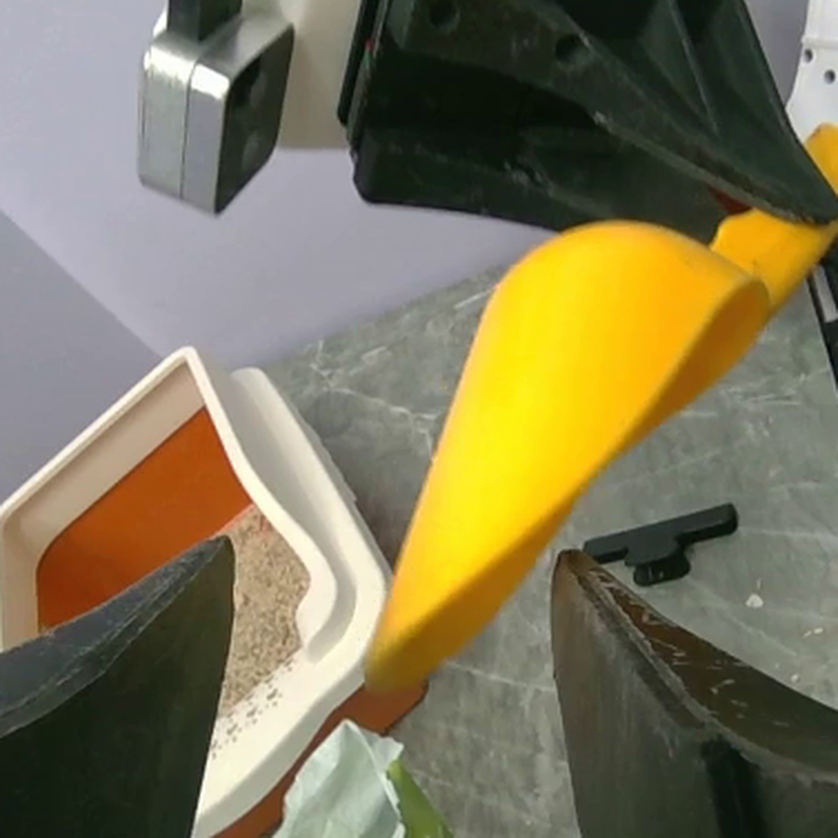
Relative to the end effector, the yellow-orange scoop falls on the right.
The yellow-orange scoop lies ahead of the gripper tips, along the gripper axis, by 4 centimeters.
